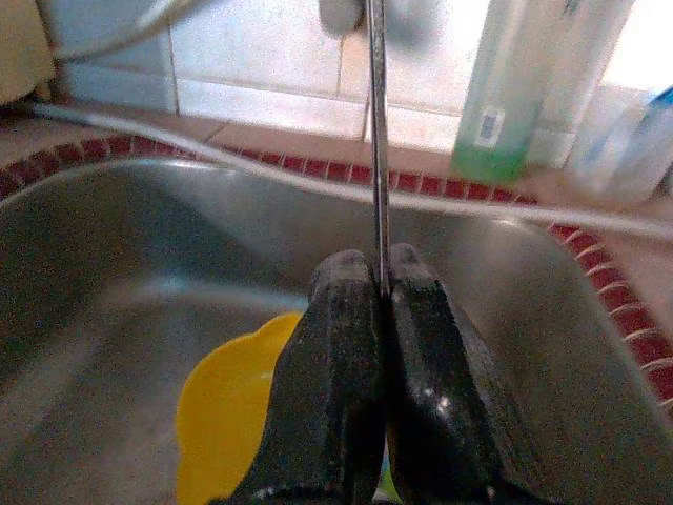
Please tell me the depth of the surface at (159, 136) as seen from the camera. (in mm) 364
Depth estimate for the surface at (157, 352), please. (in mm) 357
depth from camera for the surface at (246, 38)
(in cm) 38.7
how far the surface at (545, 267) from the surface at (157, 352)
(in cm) 32.0
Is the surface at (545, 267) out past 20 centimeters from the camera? yes
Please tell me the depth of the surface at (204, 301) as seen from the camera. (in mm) 398
